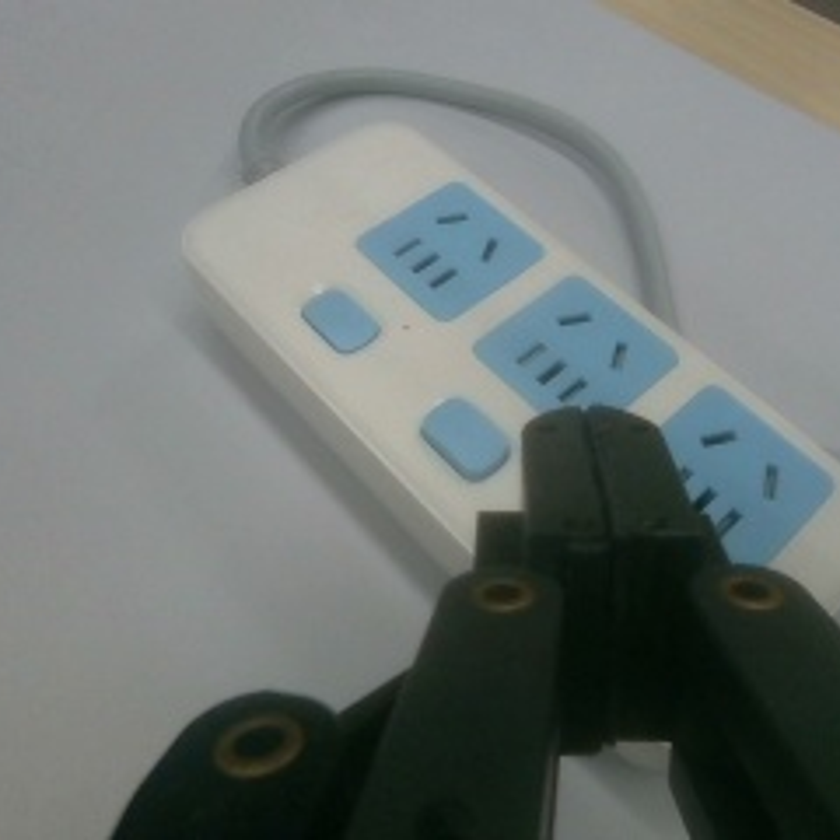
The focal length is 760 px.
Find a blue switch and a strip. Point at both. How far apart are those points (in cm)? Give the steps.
Blue switch: at (463, 435), depth ~ 15.6 cm
Strip: at (355, 225), depth ~ 18.6 cm
Gap in the image plane ~ 5.8 cm
Depth gap = 18.6 - 15.6 = 3.0 cm
Straight-line distance = sqrt(gap in the image plane**2 + depth gap**2) = sqrt(5.8**2 + 3.0**2) = 6.5 cm
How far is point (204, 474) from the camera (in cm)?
18.2
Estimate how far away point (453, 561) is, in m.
0.157
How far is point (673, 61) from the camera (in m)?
0.277
